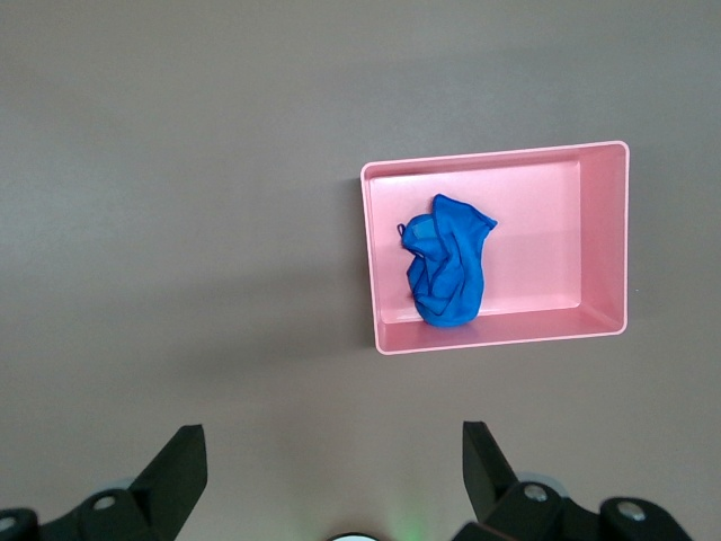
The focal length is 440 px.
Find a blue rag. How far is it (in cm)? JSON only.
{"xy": [444, 239], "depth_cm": 61.1}
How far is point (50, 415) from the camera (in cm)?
68.9
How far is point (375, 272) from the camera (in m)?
0.647
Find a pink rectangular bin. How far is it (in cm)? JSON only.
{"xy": [554, 250], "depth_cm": 63.6}
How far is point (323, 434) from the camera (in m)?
0.691
